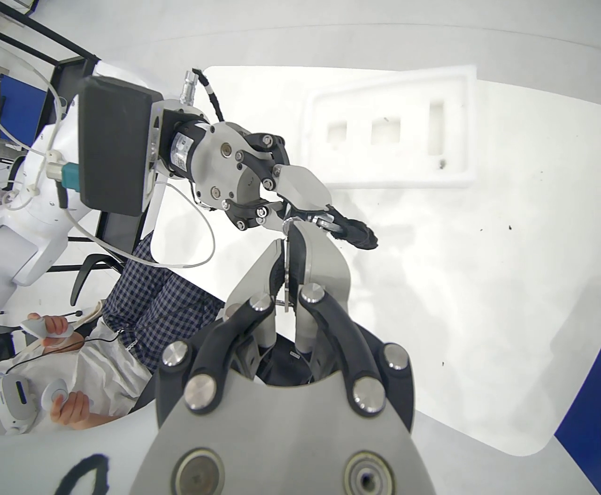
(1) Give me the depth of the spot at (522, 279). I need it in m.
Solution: 0.343 meters
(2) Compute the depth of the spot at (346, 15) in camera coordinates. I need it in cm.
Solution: 107.0 centimeters
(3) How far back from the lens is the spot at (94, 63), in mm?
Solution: 649 millimeters
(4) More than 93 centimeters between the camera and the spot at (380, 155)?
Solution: no
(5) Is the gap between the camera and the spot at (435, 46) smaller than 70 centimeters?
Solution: no
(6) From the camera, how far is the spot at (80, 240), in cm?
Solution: 105.7 centimeters
